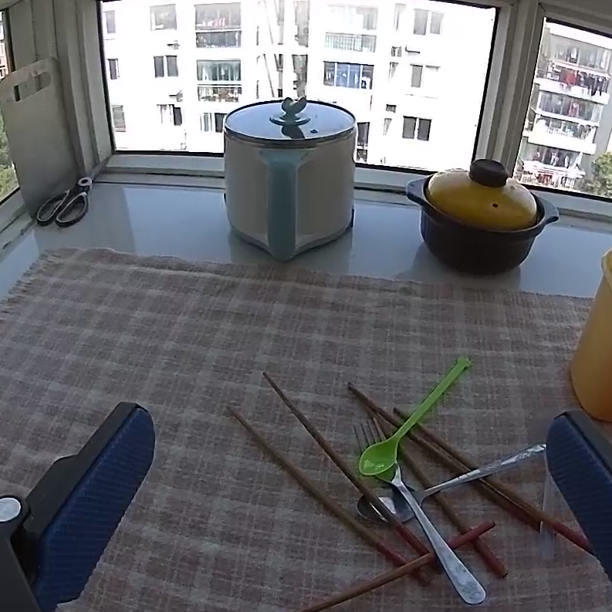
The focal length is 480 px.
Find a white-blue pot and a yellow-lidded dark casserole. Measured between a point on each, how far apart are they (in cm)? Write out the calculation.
White-blue pot: pixel (290, 174), depth ≈ 49.6 cm
Yellow-lidded dark casserole: pixel (483, 221), depth ≈ 53.2 cm
Difference in the image plane ≈ 22.2 cm
Depth difference = 53.2 − 49.6 = 3.6 cm
Straight-line distance = √(difference in the image plane² + depth difference²) = √(22.2² + 3.6²) = 22.5 cm
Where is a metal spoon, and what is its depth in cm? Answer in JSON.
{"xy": [468, 475], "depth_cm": 34.3}
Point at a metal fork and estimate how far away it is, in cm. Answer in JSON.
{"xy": [421, 514], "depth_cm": 31.2}
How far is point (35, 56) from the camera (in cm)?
57.8
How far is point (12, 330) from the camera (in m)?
0.442
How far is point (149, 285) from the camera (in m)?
0.524
